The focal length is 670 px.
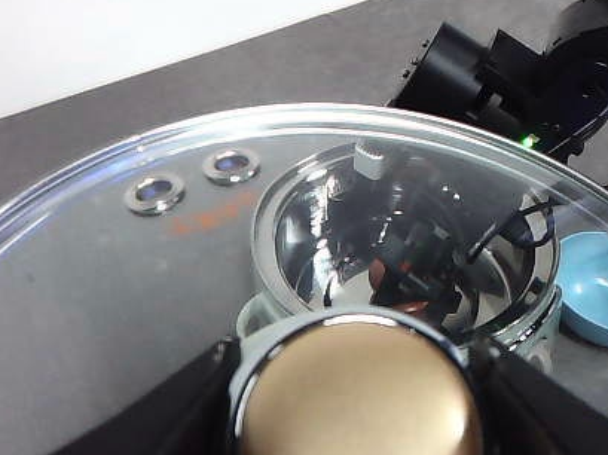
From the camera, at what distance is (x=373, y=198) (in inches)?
9.22

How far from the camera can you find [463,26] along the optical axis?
971 millimetres

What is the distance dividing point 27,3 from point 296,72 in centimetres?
33.0

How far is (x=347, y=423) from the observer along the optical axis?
101 millimetres

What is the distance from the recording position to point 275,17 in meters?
0.990

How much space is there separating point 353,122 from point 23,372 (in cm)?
11.2

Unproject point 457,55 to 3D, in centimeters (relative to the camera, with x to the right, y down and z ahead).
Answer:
(10.1, -11.3, 43.7)

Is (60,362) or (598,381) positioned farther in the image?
(598,381)

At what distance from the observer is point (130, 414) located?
0.100 m

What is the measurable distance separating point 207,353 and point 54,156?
0.762 meters

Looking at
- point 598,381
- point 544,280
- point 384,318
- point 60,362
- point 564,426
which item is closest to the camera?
point 564,426

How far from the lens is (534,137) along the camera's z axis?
44.3 cm

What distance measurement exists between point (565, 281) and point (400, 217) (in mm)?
419

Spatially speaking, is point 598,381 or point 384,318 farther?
point 598,381

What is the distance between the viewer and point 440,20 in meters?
0.985

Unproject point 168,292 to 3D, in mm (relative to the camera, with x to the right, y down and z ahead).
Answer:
(-37, 18, 188)

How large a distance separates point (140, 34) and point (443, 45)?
575 millimetres

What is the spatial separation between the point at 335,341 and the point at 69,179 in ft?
0.339

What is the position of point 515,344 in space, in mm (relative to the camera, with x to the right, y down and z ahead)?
(132, 73, 416)

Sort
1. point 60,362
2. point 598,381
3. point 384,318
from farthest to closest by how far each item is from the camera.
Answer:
point 598,381
point 60,362
point 384,318

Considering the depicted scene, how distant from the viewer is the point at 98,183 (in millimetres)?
184

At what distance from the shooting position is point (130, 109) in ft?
2.888

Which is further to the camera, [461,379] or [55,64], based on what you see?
[55,64]
